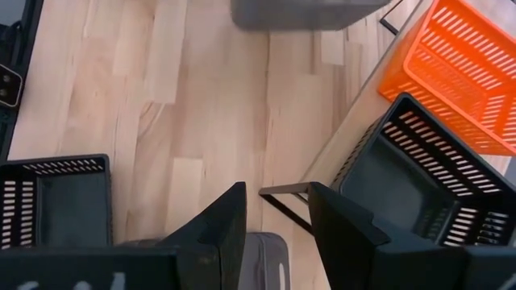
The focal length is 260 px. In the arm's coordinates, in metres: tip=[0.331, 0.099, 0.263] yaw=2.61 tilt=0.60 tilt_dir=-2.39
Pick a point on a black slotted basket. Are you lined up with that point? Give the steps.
Black slotted basket: pixel (413, 176)
Going straight down, the gripper lands at: (227, 199)
Offset right in the picture ≈ 0.194 m
Offset up in the picture ≈ 0.025 m
Picture right, in the arm's axes = (cos(yaw), sin(yaw)) = (cos(2.61), sin(2.61)) = (-0.862, 0.507)
Picture up, in the arm's axes = (-sin(yaw), cos(yaw)) = (-0.507, -0.862)
Move = offset right × picture right + offset up × picture up = 0.194 × (-0.862, 0.507) + 0.025 × (-0.507, -0.862) = (-0.180, 0.077) m
New position = tip + move = (0.331, 0.099) + (-0.180, 0.077) = (0.151, 0.176) m
Length of the move = √((-0.180)² + 0.077²) = 0.196 m
Lined up (within 0.02 m)? 0.196 ≥ 0.02, so no
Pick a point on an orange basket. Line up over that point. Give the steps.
Orange basket: pixel (452, 65)
Going straight down, the gripper lands at: (227, 199)
Offset right in the picture ≈ 0.257 m
Offset up in the picture ≈ 0.159 m
Picture right, in the arm's axes = (cos(yaw), sin(yaw)) = (cos(2.61), sin(2.61)) = (-0.862, 0.507)
Picture up, in the arm's axes = (-sin(yaw), cos(yaw)) = (-0.507, -0.862)
Move = offset right × picture right + offset up × picture up = 0.257 × (-0.862, 0.507) + 0.159 × (-0.507, -0.862) = (-0.302, -0.007) m
New position = tip + move = (0.331, 0.099) + (-0.302, -0.007) = (0.029, 0.092) m
Length of the move = √((-0.302)² + (-0.007)²) = 0.302 m
Lined up already (within 0.02 m)? 0.302 ≥ 0.02, so no
